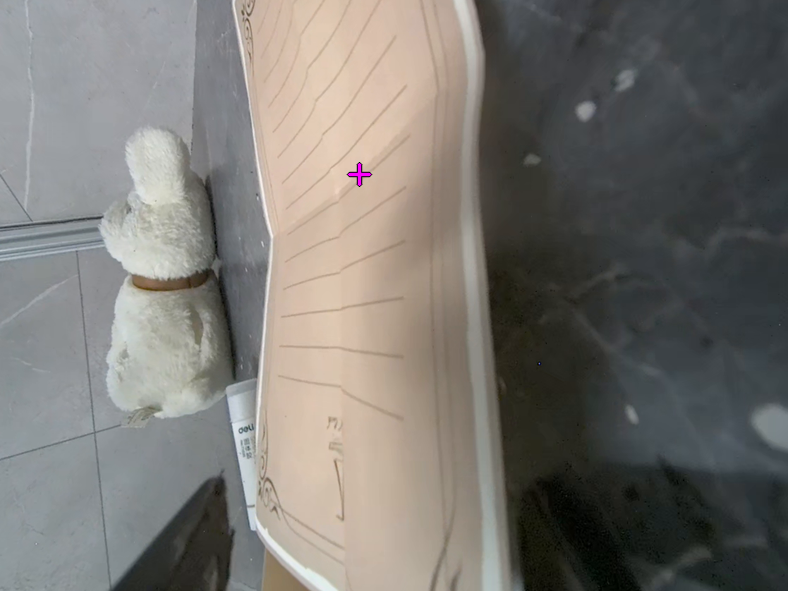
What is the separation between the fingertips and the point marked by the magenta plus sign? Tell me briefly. About 8.7 centimeters from the point marked by the magenta plus sign.
